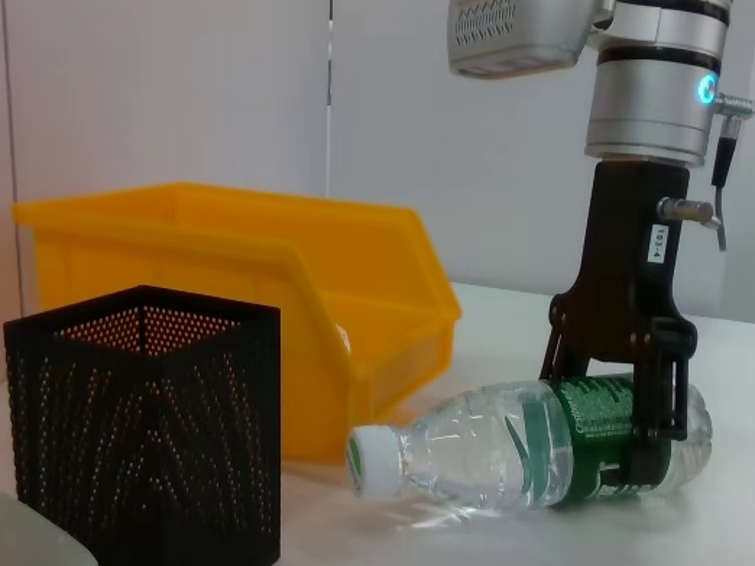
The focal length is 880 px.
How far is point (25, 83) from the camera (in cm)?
55.2
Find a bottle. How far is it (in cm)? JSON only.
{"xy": [535, 443], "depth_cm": 41.2}
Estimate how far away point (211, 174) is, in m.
0.743
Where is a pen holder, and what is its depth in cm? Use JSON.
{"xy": [146, 388], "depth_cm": 29.5}
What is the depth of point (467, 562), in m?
0.384
